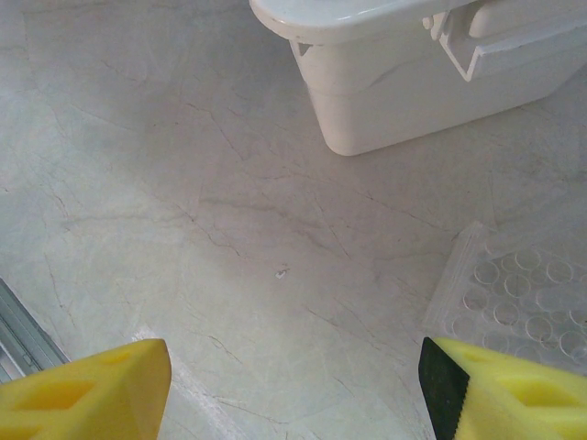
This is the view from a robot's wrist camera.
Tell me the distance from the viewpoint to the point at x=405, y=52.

about 0.168 m

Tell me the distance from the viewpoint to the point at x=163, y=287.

about 0.292 m

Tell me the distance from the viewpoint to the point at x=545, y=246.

about 0.254 m

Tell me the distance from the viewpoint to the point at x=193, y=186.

about 0.312 m

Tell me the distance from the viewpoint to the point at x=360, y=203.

about 0.284 m

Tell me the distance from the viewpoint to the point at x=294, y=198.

about 0.294 m

